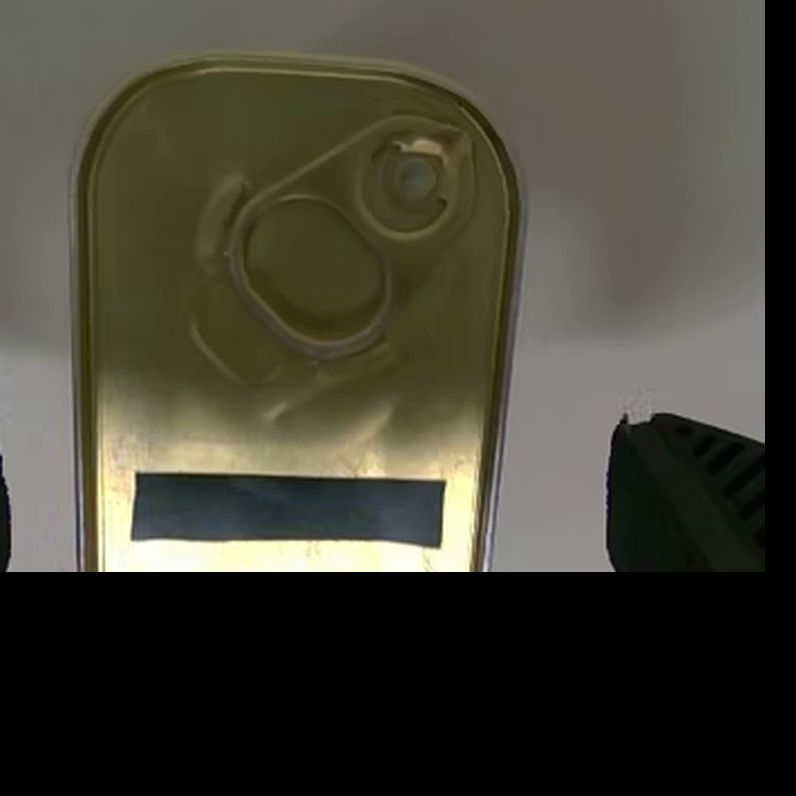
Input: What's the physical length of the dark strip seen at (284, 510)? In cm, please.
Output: About 4.3 cm.
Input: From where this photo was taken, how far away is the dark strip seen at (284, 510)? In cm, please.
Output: About 12.2 cm.
